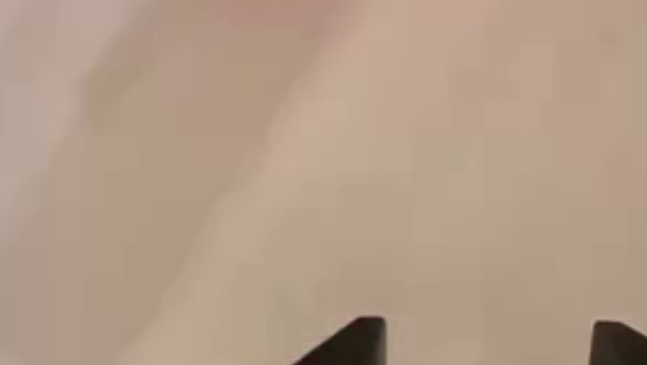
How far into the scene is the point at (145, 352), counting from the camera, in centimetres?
23

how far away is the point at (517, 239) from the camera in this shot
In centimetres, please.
23

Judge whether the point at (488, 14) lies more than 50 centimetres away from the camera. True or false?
False.

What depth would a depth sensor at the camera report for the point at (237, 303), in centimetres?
23

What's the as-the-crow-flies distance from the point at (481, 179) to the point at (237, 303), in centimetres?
9

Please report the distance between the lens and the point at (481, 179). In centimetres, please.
23

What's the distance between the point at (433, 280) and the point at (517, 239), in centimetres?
3

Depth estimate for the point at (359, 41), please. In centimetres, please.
23

